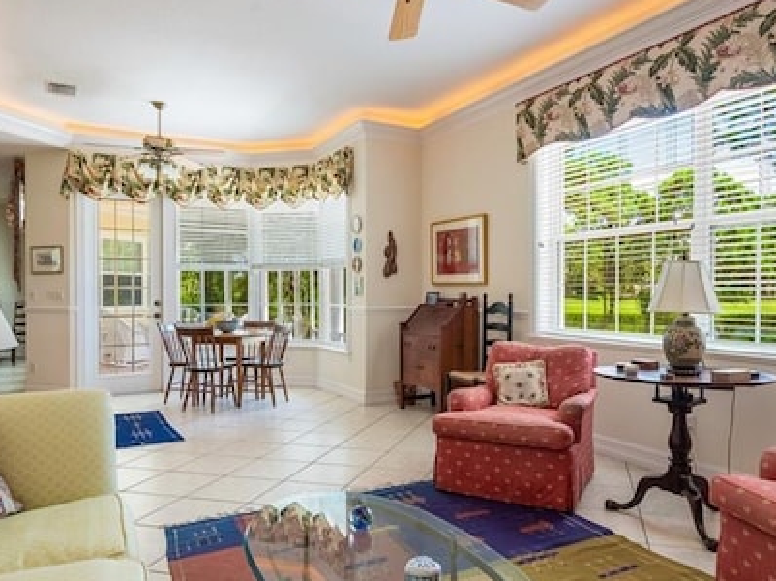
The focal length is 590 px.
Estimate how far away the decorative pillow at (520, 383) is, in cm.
366.2
